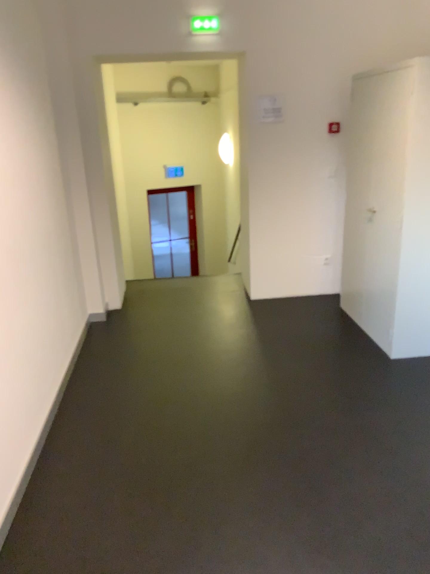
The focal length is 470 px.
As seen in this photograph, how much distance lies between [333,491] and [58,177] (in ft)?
8.70

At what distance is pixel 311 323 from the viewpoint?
3.89 metres

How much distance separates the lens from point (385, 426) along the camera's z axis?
253 cm

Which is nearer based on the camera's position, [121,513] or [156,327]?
[121,513]

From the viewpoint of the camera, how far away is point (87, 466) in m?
2.30

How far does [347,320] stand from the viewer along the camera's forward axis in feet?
12.7

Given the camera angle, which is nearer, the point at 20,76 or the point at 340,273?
the point at 20,76

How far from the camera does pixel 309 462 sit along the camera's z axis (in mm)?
2287

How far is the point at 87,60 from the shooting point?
12.1 feet

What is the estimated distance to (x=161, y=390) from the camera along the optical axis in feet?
9.73

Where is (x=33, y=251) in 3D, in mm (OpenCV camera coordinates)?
(-1000, -164, 2594)

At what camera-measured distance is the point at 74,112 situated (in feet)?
12.0

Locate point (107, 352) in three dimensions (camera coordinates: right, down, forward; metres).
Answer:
(-0.80, 0.53, 3.50)

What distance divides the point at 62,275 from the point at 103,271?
0.89 metres

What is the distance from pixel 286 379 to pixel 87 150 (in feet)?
7.95

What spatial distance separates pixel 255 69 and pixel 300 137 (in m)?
0.67

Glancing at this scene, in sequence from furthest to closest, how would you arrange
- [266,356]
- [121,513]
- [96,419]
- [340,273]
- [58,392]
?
[340,273]
[266,356]
[58,392]
[96,419]
[121,513]

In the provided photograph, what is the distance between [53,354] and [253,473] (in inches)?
54.9

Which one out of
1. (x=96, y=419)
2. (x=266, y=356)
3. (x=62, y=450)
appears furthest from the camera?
(x=266, y=356)

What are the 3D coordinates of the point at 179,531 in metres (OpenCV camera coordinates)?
(-0.14, 1.03, 1.92)

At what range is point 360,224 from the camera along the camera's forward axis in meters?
3.62

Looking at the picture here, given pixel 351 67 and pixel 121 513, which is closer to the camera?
pixel 121 513

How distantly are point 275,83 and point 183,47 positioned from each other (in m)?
0.80
